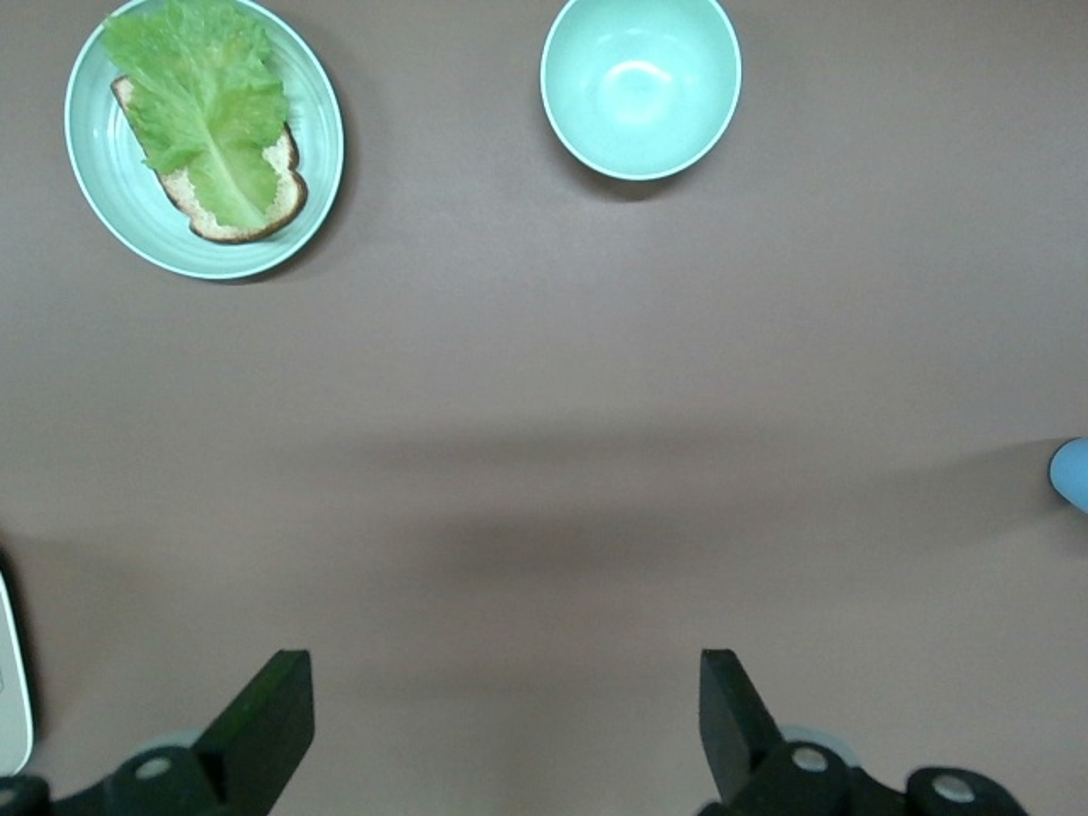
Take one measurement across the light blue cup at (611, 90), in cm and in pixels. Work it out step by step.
Actual size: about 13.5 cm
Opposite edges: (541, 90), (738, 90)
Size in pixels = 738 - 541 = 197 px
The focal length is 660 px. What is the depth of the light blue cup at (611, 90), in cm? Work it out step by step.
Depth = focal length * actual size / size in pixels = 660 * 13.5 / 197 = 45.2 cm
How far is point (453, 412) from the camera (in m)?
0.54
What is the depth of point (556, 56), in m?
0.46
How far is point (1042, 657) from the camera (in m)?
0.58
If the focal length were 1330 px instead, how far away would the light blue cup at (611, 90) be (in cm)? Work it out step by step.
Depth = focal length * actual size / size in pixels = 1330 * 13.5 / 197 = 91.1 cm
